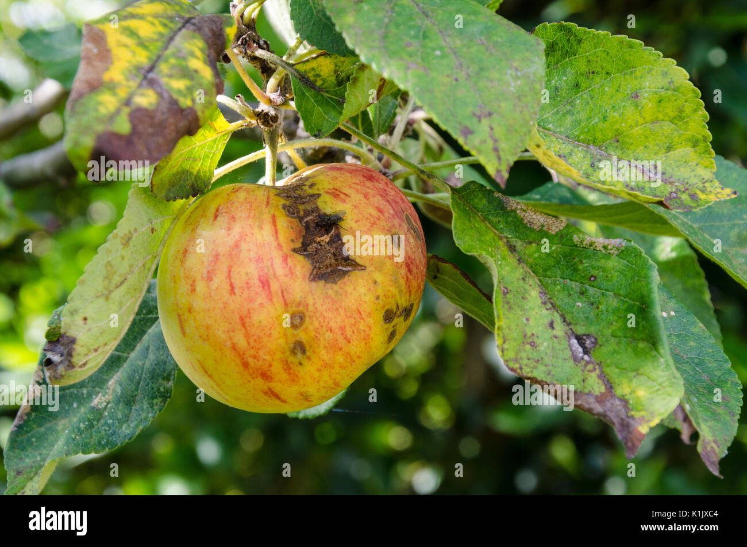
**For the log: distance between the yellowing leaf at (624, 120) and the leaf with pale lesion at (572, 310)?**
0.057 m

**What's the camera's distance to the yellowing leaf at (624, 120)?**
0.248 m

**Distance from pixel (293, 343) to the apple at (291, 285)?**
0.015 m

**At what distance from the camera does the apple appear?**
0.226 m

